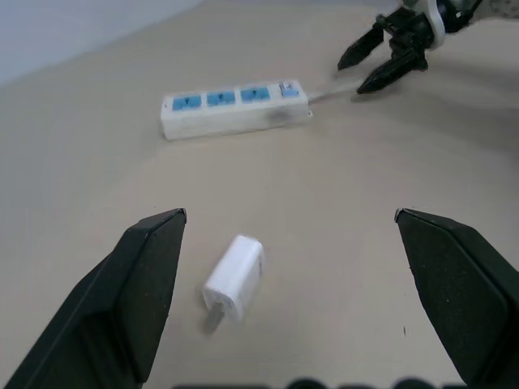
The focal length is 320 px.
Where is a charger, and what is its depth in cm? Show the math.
Pixel: (233, 278)
Endpoints: (208, 331), (254, 239)
Apparent span = √((254 − 208)² + (331 − 239)²) = 103 px
Real span ≈ 6.8 cm
Distance from the camera = focal length × real span / apparent span = 320 × 6.8 / 103 = 21.1 cm
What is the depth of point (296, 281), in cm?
23.2
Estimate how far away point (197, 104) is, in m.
0.372
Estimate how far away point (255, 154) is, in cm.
34.7
